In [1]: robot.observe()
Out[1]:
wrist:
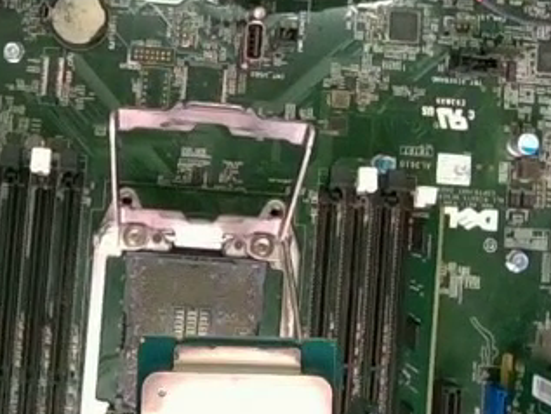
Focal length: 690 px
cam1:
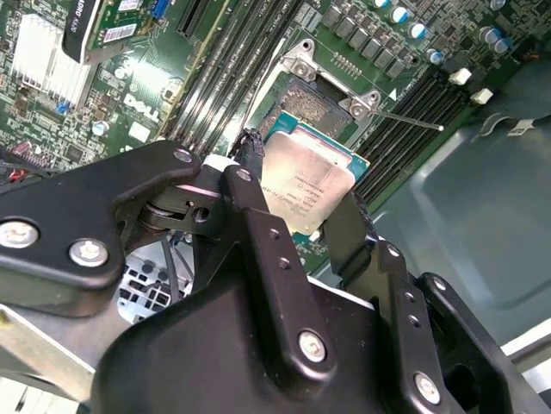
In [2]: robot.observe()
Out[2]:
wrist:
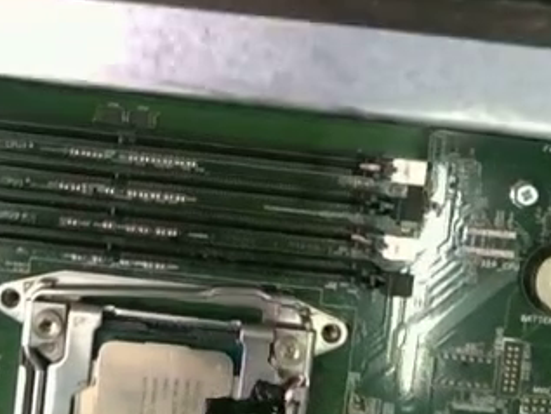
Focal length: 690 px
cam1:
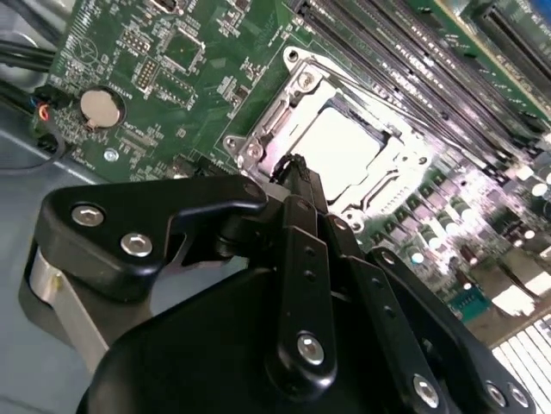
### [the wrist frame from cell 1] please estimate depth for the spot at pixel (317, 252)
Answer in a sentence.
It's 26.1 centimeters away.

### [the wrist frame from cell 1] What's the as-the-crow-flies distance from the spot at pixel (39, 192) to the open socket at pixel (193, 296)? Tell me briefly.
About 6.8 centimeters apart.

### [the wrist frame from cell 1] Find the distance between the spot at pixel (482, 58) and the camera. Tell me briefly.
Around 26.8 centimeters.

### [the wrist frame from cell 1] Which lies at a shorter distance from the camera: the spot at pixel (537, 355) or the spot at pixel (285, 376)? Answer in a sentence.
That's the spot at pixel (285, 376).

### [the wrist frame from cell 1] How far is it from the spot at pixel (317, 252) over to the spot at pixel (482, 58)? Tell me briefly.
Somewhere around 9.7 centimeters.

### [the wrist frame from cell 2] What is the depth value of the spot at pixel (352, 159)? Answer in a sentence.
Its depth is about 20.3 centimeters.

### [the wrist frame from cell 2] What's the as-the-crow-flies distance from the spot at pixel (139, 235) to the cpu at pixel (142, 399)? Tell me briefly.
About 4.6 centimeters apart.

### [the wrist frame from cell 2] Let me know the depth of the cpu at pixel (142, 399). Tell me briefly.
Looks like 19.7 centimeters.

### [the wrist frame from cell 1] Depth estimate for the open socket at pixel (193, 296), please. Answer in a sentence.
I'd estimate 25.2 centimeters.

